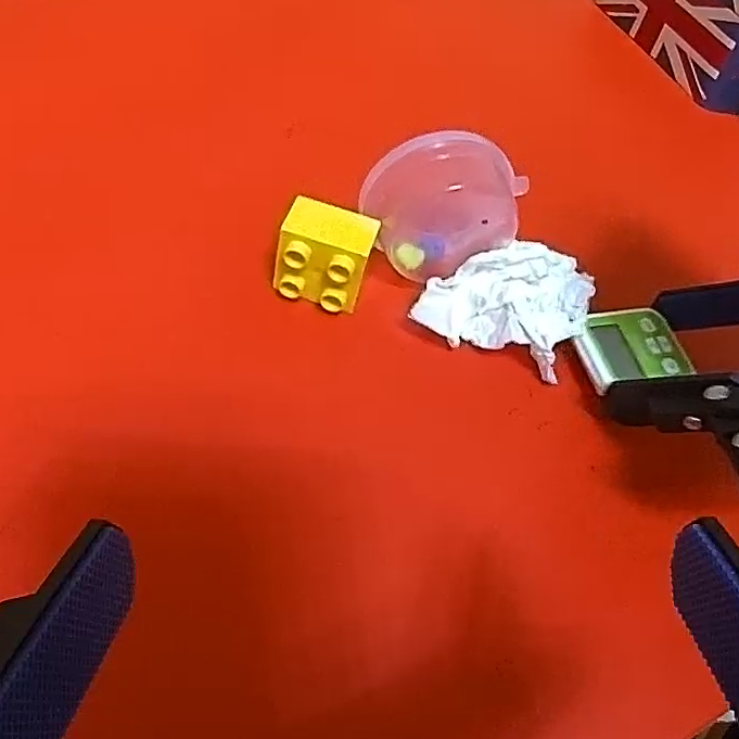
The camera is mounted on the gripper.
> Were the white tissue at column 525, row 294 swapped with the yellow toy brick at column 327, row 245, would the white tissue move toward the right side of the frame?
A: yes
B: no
B: no
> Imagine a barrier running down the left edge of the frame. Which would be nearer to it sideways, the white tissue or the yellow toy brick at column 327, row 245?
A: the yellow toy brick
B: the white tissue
A: the yellow toy brick
